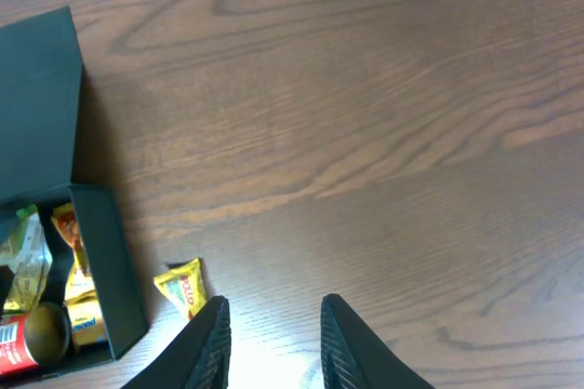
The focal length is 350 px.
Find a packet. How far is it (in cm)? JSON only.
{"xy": [26, 254], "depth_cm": 37.9}
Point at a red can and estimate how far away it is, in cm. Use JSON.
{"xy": [32, 335], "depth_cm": 36.4}
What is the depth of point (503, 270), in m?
0.400
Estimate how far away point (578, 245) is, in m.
0.397
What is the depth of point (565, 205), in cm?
40.0
